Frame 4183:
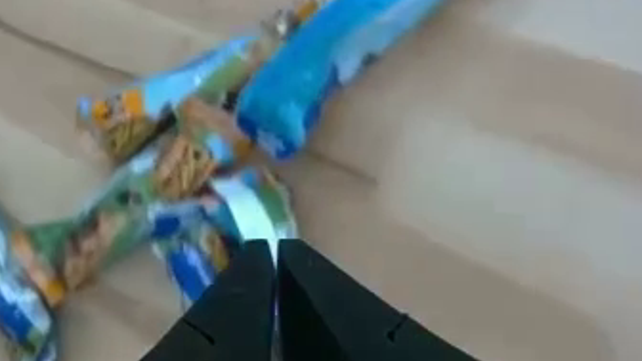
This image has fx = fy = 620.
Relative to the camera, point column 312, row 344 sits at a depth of 8 cm.
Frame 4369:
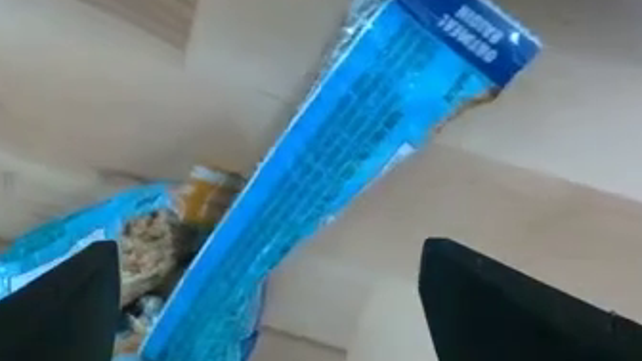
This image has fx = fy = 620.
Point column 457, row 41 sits 14 cm from the camera.
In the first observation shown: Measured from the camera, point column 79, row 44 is 32 cm away.
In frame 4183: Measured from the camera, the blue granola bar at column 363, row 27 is 25 cm away.
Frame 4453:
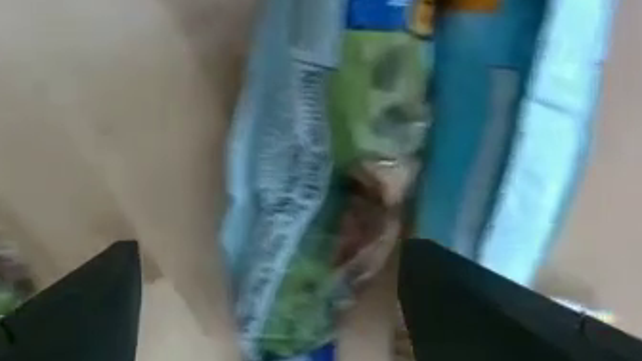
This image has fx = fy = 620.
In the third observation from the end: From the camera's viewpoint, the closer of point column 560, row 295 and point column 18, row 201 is point column 560, row 295.
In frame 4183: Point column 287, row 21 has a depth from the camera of 26 cm.
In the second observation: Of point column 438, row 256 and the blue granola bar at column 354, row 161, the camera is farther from the blue granola bar at column 354, row 161.
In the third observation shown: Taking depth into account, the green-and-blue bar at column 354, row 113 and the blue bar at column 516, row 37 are 3 cm apart.
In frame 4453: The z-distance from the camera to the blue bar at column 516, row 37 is 11 cm.
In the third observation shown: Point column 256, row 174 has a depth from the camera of 13 cm.
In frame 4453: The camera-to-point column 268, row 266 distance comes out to 13 cm.
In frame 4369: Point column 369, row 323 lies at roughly 19 cm from the camera.
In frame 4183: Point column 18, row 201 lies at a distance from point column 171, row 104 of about 12 cm.
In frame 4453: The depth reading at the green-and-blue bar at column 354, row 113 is 12 cm.
